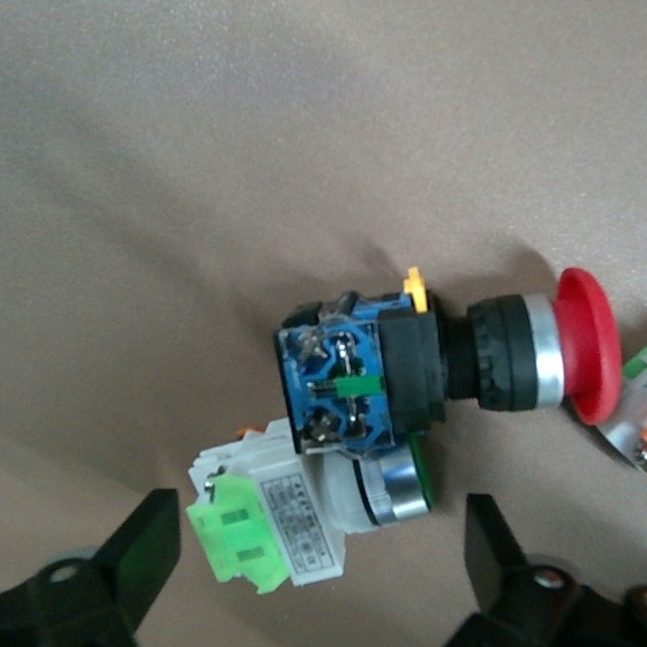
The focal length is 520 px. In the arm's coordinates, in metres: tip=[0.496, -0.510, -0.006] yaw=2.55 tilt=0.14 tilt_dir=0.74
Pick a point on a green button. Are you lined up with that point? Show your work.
Green button: at (312, 507)
Going straight down, the gripper lands at: (323, 526)
Offset right in the picture ~ 0.000 m
Offset up in the picture ~ 0.024 m
Picture right, in the arm's axes = (cos(yaw), sin(yaw)) = (cos(2.55), sin(2.55)) = (-0.830, 0.558)
Picture up, in the arm's axes = (-sin(yaw), cos(yaw)) = (-0.558, -0.830)
Move = offset right * picture right + offset up * picture up = 0.000 * (-0.830, 0.558) + 0.024 * (-0.558, -0.830) = (-0.013, -0.020) m
Goal = tip + move = (0.496, -0.510) + (-0.013, -0.020) = (0.483, -0.530) m
Distance to move = sqrt((-0.013)**2 + (-0.020)**2) = 0.024 m
Lined up (within 0.02 m)? 0.024 >= 0.02, so no
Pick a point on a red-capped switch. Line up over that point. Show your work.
Red-capped switch: at (458, 365)
Going straight down, the gripper lands at: (323, 526)
Offset right in the picture ~ 0.036 m
Offset up in the picture ~ 0.061 m
Picture right, in the arm's axes = (cos(yaw), sin(yaw)) = (cos(2.55), sin(2.55)) = (-0.830, 0.558)
Picture up, in the arm's axes = (-sin(yaw), cos(yaw)) = (-0.558, -0.830)
Move = offset right * picture right + offset up * picture up = 0.036 * (-0.830, 0.558) + 0.061 * (-0.558, -0.830) = (-0.064, -0.031) m
Goal = tip + move = (0.496, -0.510) + (-0.064, -0.031) = (0.432, -0.541) m
Distance to move = sqrt((-0.064)**2 + (-0.031)**2) = 0.071 m
Lined up before the move (within 0.02 m)? 0.071 >= 0.02, so no
